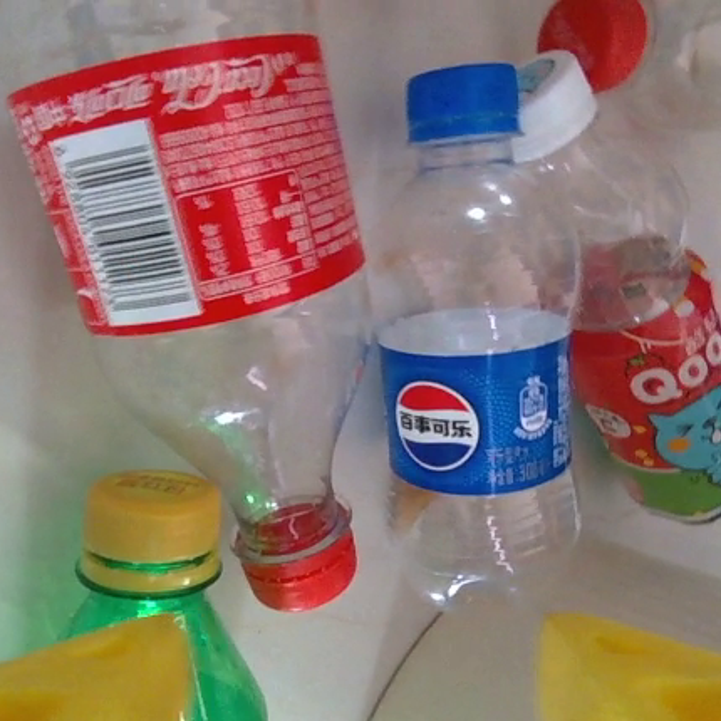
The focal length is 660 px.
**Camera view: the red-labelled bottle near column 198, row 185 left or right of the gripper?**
left

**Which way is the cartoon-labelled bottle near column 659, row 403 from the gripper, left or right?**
right

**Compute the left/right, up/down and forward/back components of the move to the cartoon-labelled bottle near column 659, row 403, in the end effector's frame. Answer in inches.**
4.4 inches to the right, then 1.3 inches down, then 5.8 inches forward

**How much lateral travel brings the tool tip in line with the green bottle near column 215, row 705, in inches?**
1.3 inches to the left

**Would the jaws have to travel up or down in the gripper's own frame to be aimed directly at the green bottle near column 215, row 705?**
down

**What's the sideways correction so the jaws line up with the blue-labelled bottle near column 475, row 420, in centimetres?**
3.2 centimetres to the right

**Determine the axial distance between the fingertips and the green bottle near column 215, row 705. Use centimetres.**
3.5 centimetres

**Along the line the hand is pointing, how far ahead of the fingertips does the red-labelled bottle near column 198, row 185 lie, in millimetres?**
45 millimetres

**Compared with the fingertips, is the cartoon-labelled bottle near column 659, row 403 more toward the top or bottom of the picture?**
top

